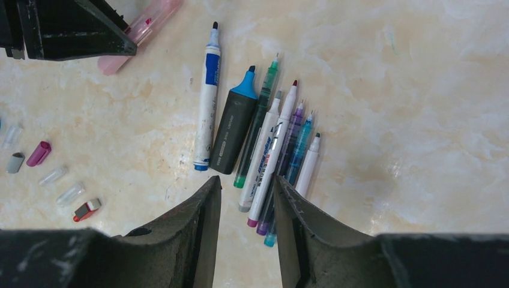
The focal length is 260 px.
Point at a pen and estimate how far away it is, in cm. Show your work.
Location: (212, 52)
Edges: (200, 170), (216, 22)
Apparent size = √((216 - 200)² + (170 - 22)²) = 149 px
Actual size ≈ 13.9 cm
Depth = focal length · actual size / apparent size = 260 · 13.9 / 149 = 24.3 cm
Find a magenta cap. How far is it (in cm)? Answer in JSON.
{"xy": [43, 149], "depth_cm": 33.0}
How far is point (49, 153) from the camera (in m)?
0.34
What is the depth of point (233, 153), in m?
0.23
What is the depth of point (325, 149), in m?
0.22
